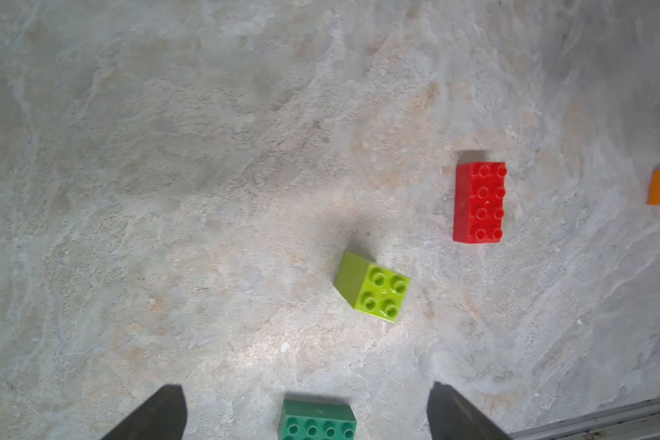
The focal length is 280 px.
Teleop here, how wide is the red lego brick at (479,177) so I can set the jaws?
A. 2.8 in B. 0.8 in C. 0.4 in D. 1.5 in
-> D
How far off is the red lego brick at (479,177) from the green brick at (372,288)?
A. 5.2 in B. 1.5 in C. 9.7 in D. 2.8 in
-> A
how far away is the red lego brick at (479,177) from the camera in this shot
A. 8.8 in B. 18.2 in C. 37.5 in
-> A
